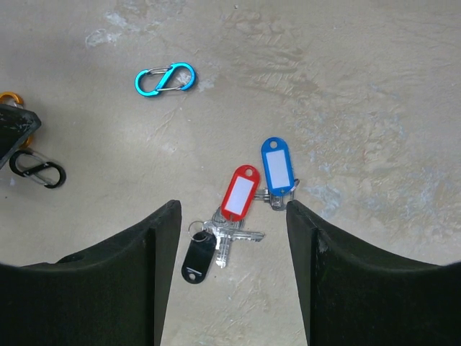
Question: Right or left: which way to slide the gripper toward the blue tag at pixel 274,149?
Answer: right

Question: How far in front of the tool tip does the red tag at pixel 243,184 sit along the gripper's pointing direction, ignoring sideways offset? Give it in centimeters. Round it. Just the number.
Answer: 6

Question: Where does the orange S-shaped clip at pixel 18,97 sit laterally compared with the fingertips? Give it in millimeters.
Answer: 191 left

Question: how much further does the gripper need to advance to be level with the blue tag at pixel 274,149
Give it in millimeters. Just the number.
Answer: 81

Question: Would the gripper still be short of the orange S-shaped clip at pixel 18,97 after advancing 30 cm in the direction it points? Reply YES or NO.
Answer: NO

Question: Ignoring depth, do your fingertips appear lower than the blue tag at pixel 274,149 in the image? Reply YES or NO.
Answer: YES

